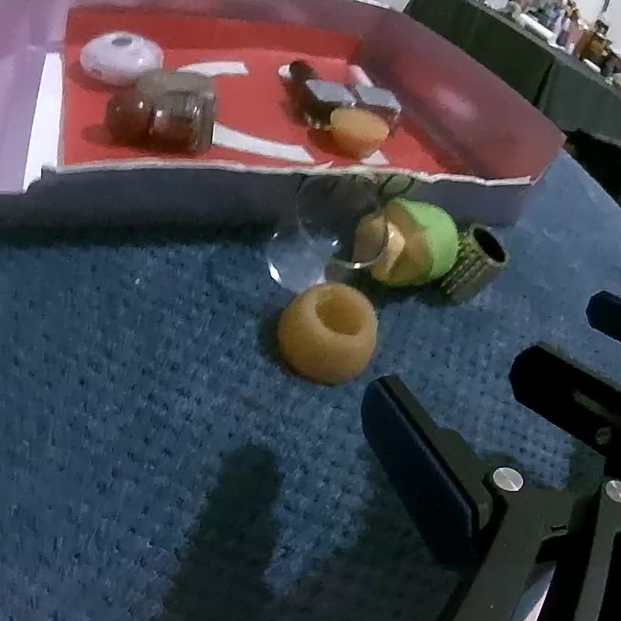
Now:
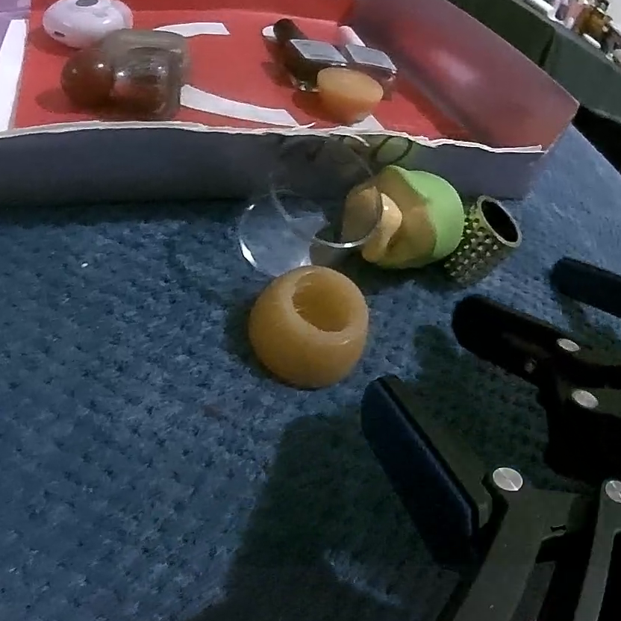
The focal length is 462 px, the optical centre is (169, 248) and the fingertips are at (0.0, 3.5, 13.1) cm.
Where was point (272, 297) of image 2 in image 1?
[297, 309]
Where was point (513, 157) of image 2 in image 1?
[503, 189]
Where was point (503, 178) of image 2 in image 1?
[494, 207]
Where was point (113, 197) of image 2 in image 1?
[156, 223]
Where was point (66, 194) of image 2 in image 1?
[115, 220]
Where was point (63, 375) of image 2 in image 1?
[124, 374]
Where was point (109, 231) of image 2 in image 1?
[156, 253]
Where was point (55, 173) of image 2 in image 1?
[114, 203]
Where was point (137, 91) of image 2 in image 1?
[175, 130]
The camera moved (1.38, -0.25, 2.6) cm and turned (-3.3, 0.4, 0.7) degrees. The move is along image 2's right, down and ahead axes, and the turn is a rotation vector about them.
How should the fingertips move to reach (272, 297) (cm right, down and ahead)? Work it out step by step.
Match in image 1: (297, 309)
Lens distortion: too large to triangulate
Estimated depth ≈ 12.7 cm
Right of the camera = (x − centre x) × depth / focal length = (272 − 169) × 12.7 / 462 = 2.8 cm
Down from the camera = (y − centre y) × depth / focal length = (297 − 248) × 12.7 / 462 = 1.3 cm
Offset = (right, down, depth) − fingertips = (2.8, 1.3, 12.7) − (0.0, 3.5, 13.1) = (2.8, -2.2, -0.4) cm
Between the fingers? no
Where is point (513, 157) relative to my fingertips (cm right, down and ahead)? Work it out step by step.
Match in image 1: (503, 189)
Lens distortion: significant, but it mostly cancels in the depth
With the camera's turn undone = (503, 189) rotated by (3.3, -0.4, -0.7) degrees = (500, 158)
Disparity in x = 500 − 513 = -13 px
Pixels from centre = 500 − 169 = 331 px
Depth = (focal length × move right − pixels from centre × move ahead) / disparity = (462 × 1.38 − 331 × 2.6) / (-13) = (637.56 − 860.6) / (-13) = -223.04 / (-13) = 17.2 cm
Right of the camera ≈ 16.3 cm
Down from the camera ≈ -4.3 cm
Offset = (right, down, depth) − fingertips = (16.3, -4.3, 17.2) − (0.0, 3.5, 13.1) = (16.3, -7.8, 4.1) cm
Between the fingers? no
